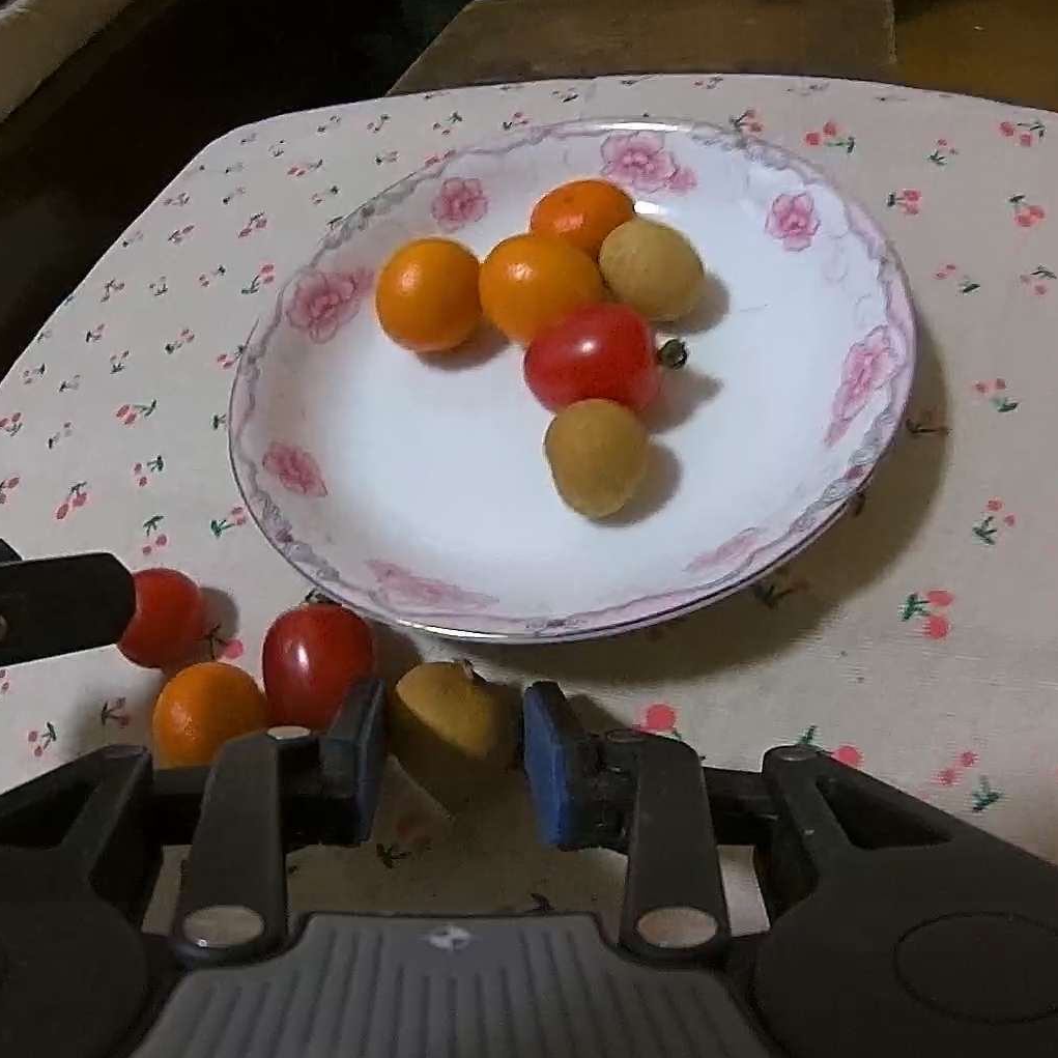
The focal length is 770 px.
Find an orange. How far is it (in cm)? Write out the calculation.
Location: (427, 302)
Endpoints: (375, 295), (478, 295)
Size in pixels = 478 - 375 = 103 px
Real size ~ 3.1 cm
Distance = focal length * real size / size in pixels = 770 * 3.1 / 103 = 23.2 cm
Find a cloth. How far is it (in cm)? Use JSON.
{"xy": [1031, 629], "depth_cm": 14.1}
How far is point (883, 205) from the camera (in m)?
0.221
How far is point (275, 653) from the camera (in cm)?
17.9
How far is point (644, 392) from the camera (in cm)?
18.6
